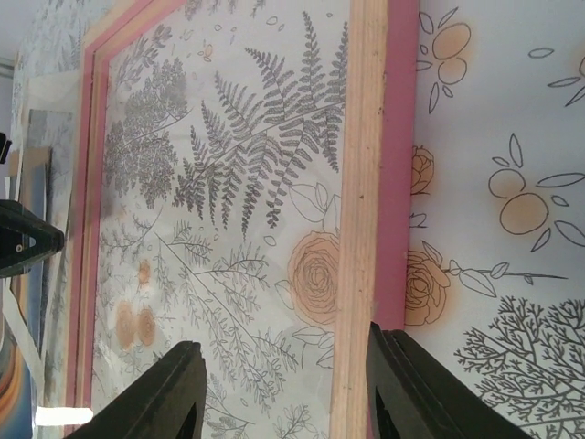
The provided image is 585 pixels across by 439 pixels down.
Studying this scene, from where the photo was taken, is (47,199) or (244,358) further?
(47,199)

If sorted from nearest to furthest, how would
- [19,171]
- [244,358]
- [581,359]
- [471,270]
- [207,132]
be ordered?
1. [581,359]
2. [471,270]
3. [244,358]
4. [207,132]
5. [19,171]

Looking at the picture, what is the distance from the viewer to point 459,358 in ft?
0.408

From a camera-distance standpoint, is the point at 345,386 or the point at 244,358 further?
the point at 244,358

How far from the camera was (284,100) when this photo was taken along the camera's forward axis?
18.8 cm

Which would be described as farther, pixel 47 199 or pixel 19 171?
pixel 19 171

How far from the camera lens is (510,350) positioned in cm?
11.4

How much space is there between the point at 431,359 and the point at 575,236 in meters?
0.061

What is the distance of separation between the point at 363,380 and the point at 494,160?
80 mm

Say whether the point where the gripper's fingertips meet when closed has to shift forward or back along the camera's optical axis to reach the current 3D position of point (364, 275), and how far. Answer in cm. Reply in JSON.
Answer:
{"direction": "forward", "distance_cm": 3.5}

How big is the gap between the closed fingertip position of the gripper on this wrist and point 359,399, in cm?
4.6

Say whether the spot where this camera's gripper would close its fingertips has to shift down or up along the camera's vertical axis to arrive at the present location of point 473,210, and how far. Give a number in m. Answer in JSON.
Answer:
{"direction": "up", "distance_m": 0.037}

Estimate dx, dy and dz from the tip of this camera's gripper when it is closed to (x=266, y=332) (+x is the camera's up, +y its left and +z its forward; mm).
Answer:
(-20, 11, 94)

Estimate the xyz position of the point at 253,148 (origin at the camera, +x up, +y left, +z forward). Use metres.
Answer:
(0.036, 0.020, 0.202)

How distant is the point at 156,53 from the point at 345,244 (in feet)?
0.781

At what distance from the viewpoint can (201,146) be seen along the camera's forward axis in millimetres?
238

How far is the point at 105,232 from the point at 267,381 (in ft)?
0.777

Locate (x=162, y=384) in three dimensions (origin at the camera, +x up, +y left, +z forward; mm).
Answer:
(-29, 23, 68)

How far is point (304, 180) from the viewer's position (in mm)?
176

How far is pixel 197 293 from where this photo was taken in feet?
0.768

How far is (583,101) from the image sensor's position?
106 mm

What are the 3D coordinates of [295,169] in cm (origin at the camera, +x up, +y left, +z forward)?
(2.3, -0.1, 18.0)

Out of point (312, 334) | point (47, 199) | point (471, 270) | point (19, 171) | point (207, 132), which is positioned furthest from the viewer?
point (19, 171)

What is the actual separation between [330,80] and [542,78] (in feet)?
0.262

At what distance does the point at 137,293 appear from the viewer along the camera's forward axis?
295mm

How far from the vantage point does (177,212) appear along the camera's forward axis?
25.6cm
